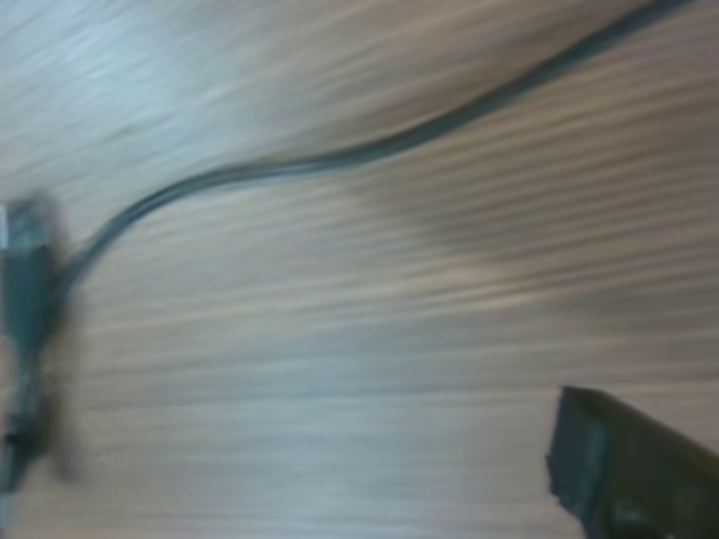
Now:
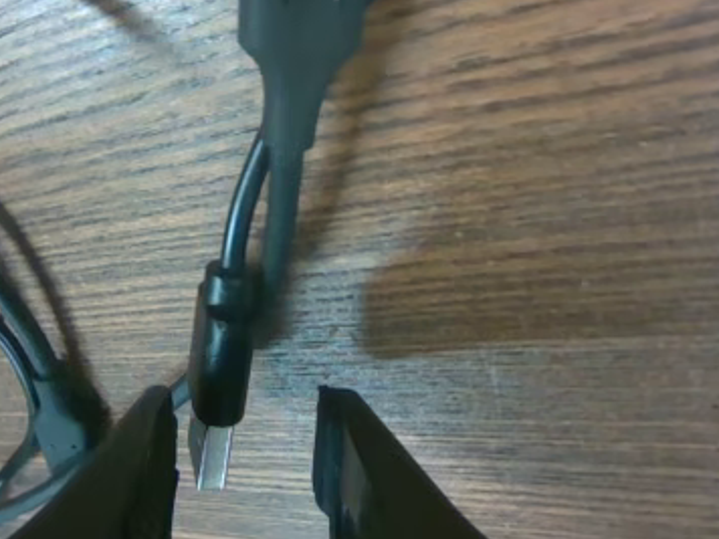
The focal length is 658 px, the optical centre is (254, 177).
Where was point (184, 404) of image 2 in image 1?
[16, 494]
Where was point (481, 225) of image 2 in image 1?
[116, 405]
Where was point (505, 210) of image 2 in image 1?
[123, 399]
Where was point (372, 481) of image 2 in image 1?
on the gripper
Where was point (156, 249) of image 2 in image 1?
out of view
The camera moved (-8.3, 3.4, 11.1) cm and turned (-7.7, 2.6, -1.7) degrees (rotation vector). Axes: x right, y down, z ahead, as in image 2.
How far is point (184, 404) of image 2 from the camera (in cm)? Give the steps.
Match in image 1: (16, 494)
Lens distortion: small
Corrected for the turn = (16, 494) rotated by (7.7, -2.6, 1.7) degrees = (-13, 388)
Parallax in x = -13 - 184 = -197 px
Pixels from centre = -13 - 254 = -267 px
Depth = (focal length × move right - pixels from centre × move ahead) / parallax = (658 × (-8.3) - (-267) × 11.1) / (-197) = (-5461.4 - (-2963.7)) / (-197) = -2497.7 / (-197) = 12.7 cm
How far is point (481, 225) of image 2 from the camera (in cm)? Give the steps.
Match in image 1: (116, 405)
Lens distortion: small
Corrected for the turn = (116, 405) rotated by (7.7, -2.6, 1.7) degrees = (85, 307)
Parallax in x = 85 - 481 = -396 px
Pixels from centre = 85 - 254 = -169 px
Depth = (focal length × move right - pixels from centre × move ahead) / parallax = (658 × (-8.3) - (-169) × 11.1) / (-396) = (-5461.4 - (-1875.9)) / (-396) = -3585.5 / (-396) = 9.1 cm
